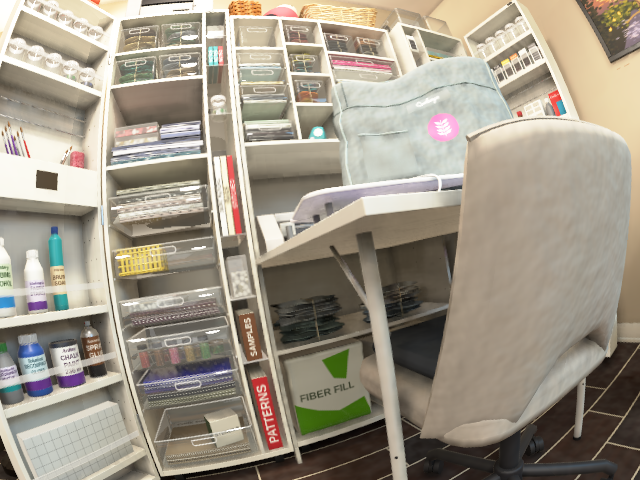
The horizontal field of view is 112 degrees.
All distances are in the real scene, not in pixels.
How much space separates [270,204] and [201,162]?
0.48 metres

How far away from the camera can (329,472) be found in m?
0.87

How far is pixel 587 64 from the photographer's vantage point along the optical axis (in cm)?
107.6

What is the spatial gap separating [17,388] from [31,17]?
3.532 feet

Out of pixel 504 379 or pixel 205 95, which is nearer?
pixel 504 379

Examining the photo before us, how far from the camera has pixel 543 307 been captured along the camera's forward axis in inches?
11.58

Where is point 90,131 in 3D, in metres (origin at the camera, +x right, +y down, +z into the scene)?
(-0.778, -0.368, 0.873)

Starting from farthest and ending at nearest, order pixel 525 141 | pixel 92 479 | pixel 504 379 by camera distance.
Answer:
1. pixel 92 479
2. pixel 504 379
3. pixel 525 141

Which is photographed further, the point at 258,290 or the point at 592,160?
the point at 258,290

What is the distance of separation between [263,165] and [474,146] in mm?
1094

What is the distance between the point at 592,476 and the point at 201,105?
1.80m

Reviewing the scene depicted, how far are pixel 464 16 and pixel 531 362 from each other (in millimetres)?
2345

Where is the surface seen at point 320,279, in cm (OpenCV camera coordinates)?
(0.2, 18.1, 148.5)

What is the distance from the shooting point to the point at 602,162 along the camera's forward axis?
286 mm

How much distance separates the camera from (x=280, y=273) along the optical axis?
142.9cm

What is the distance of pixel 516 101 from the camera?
4.362ft

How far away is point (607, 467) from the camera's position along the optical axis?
38.9 cm

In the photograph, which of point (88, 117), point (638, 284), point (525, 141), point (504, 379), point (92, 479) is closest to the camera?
point (525, 141)

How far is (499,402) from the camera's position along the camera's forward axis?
0.33 meters

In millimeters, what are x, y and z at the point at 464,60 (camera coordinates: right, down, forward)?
(358, -445, 670)

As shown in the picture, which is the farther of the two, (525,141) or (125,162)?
(125,162)

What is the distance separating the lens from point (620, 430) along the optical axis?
0.56 metres

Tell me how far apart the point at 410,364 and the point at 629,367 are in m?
1.22
